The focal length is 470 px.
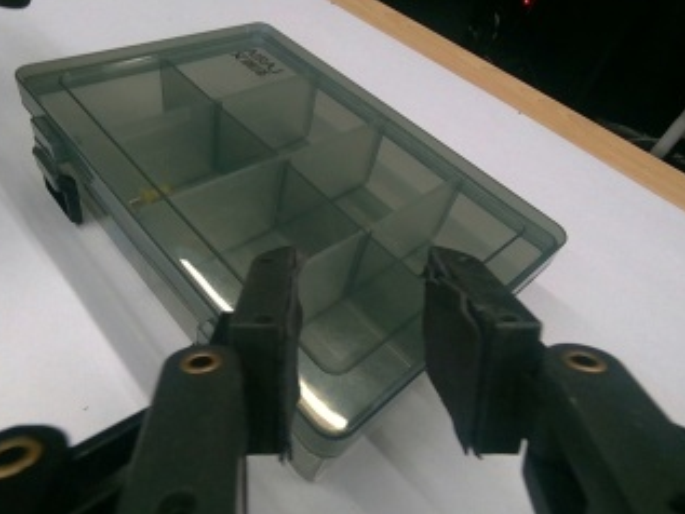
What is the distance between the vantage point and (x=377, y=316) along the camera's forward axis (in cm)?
18.7

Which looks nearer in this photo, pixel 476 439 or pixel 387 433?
pixel 476 439

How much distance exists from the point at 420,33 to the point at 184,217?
15.76 inches

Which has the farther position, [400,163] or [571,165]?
[571,165]

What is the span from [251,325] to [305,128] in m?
0.213

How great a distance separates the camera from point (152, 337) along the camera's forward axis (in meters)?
0.172

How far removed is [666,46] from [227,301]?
182.8 cm

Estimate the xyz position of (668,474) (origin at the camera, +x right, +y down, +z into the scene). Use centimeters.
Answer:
(3.5, 2.3, 5.2)

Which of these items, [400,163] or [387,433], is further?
[400,163]

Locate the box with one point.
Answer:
[264,160]

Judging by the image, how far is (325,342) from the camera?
184 mm

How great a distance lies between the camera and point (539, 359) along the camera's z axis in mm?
74

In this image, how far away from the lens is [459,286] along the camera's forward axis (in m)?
0.087

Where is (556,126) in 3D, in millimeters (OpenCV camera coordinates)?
(176, -108, 394)

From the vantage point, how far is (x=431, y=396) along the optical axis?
18.2 cm

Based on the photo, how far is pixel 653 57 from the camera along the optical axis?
152.0 cm

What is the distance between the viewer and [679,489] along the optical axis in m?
0.050

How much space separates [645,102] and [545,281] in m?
1.792
